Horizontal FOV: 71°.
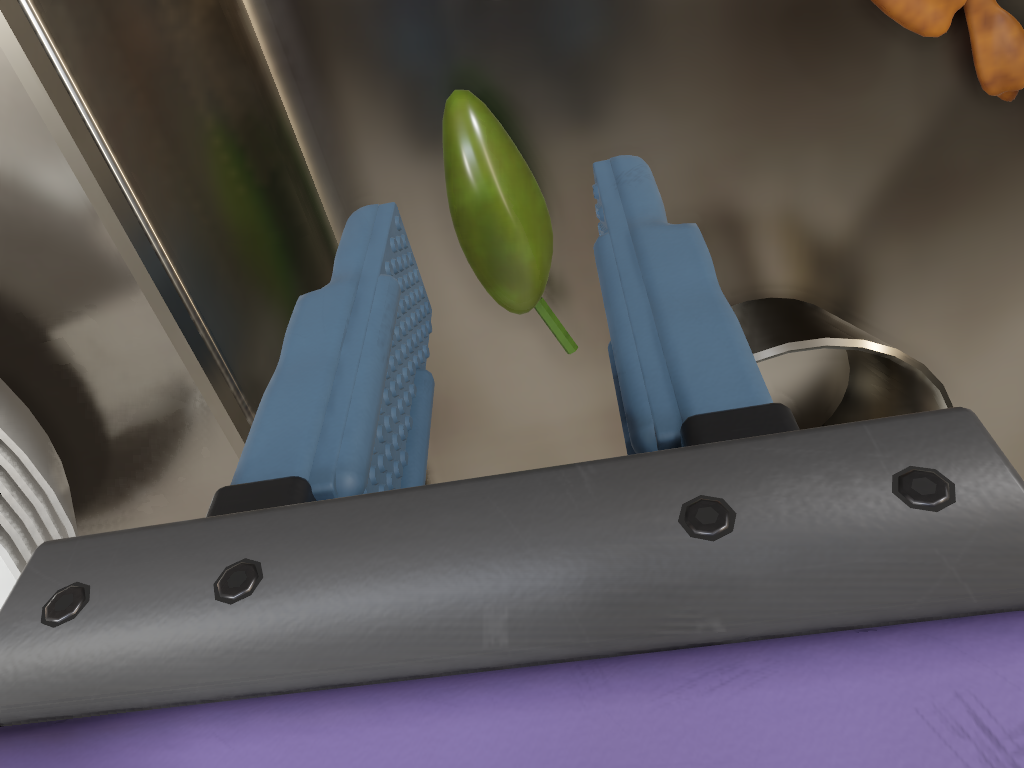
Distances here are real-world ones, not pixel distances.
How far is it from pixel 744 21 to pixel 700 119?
23mm

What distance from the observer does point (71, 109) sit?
4.55 inches

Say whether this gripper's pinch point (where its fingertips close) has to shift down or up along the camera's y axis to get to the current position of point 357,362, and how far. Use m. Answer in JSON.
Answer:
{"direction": "down", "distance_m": 0.027}

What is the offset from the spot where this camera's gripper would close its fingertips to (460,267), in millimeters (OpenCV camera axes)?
(-14, -3, 54)

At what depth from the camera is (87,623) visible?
6.7cm

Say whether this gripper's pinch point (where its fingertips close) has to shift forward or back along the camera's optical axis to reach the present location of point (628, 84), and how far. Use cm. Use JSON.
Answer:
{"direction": "forward", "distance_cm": 2.6}

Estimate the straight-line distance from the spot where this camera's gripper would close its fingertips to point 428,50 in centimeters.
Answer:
5.8

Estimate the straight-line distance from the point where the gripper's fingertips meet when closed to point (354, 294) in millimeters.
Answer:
43

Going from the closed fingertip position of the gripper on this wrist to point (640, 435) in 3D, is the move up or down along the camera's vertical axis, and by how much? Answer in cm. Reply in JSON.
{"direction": "down", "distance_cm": 3.6}

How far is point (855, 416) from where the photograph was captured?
0.219 meters

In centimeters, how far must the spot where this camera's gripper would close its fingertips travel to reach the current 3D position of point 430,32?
6.0

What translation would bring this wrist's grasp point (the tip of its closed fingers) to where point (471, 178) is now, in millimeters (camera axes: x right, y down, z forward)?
(-8, -19, 20)

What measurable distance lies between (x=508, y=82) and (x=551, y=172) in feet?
0.082

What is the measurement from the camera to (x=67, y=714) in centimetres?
6.1

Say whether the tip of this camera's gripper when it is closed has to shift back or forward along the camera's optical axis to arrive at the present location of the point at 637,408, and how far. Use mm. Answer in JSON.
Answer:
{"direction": "back", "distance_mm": 63}

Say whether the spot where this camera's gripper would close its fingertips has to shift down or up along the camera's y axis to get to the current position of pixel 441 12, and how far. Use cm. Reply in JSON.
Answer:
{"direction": "up", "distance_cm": 5.7}

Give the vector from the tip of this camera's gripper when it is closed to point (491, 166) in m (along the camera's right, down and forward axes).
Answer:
(-0.004, -0.022, 0.019)

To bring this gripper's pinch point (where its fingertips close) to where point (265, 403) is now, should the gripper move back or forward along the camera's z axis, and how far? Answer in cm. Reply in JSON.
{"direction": "back", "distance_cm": 4.9}

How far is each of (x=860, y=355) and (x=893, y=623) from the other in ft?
0.558

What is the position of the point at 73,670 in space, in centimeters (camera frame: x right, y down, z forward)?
(-3.9, 2.5, 6.3)
